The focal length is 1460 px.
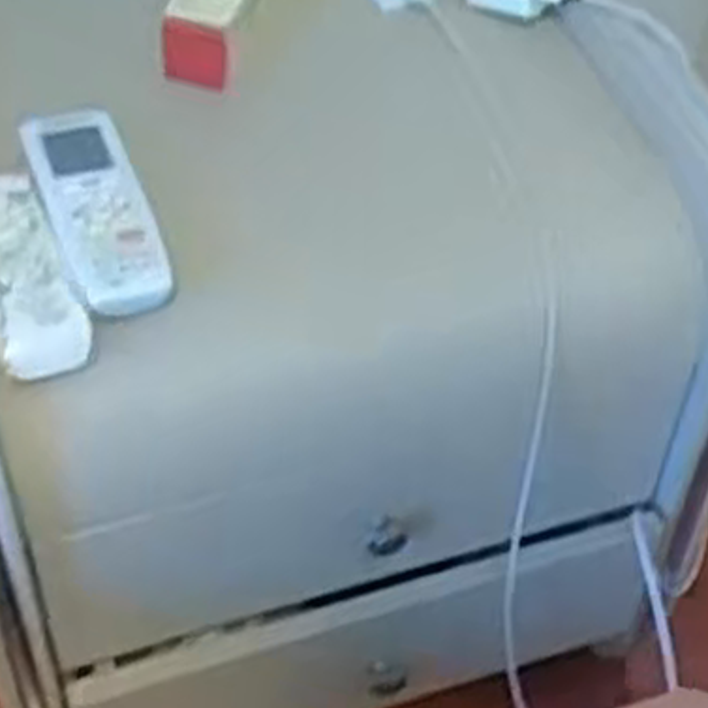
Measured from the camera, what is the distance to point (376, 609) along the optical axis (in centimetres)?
92.5

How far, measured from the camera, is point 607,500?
96.6cm

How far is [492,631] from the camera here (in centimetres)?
97.6

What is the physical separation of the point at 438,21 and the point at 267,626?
1.305ft

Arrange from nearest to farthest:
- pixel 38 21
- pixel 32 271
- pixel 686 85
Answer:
pixel 32 271 → pixel 686 85 → pixel 38 21

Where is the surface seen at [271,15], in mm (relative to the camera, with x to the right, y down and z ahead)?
(-50, -205, 913)

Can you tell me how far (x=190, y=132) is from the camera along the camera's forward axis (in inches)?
35.55

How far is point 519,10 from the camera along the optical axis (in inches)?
37.65

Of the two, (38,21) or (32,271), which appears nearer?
(32,271)

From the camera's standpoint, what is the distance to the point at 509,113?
0.93 metres

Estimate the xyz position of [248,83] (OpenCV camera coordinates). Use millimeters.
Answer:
(-63, -163, 906)

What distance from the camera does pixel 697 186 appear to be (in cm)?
89.5

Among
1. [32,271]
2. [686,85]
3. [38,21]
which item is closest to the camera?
[32,271]

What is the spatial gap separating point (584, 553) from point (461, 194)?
250mm

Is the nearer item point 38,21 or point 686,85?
point 686,85

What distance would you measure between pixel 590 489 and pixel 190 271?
0.30 m

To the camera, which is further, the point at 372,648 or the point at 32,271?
the point at 372,648

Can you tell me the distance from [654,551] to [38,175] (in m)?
0.47

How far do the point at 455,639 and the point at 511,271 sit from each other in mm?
250

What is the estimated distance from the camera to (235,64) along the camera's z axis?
0.90 metres

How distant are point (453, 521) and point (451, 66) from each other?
287 mm

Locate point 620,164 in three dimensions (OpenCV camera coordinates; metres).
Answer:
(0.164, -0.116, 0.911)

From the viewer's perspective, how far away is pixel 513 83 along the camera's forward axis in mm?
938
